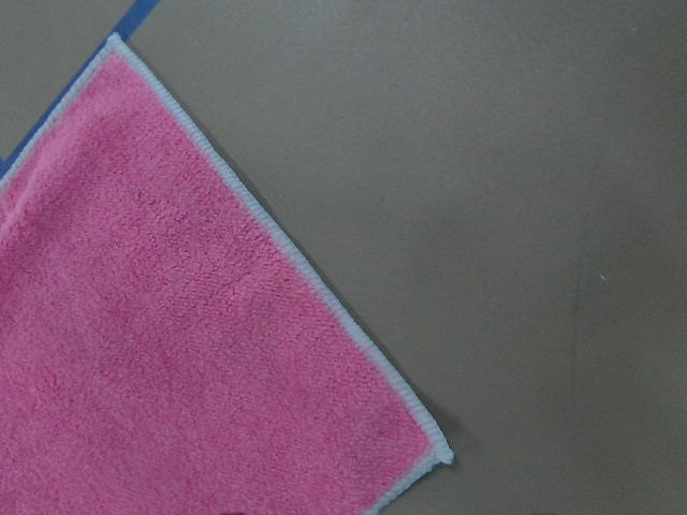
From where the picture was taken, the spot at <75, 258> is about 0.248m away.
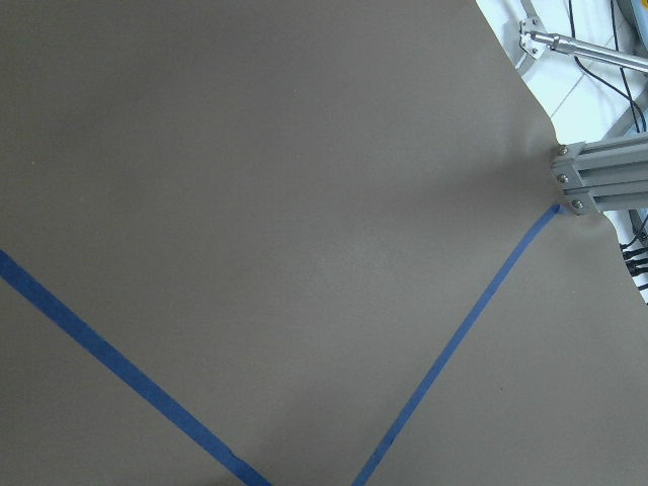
From where the picture was taken, the spot at <211, 229> is about 0.298m away.
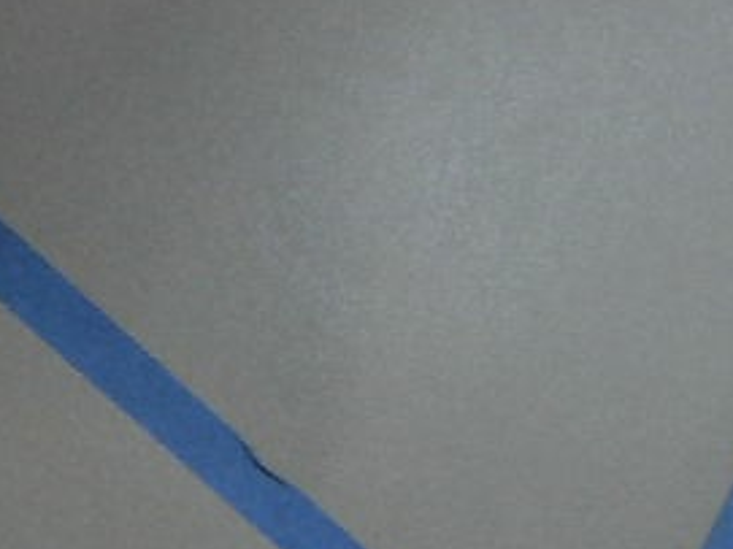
From where the picture was taken, the spot at <52, 244> is about 0.202m away.
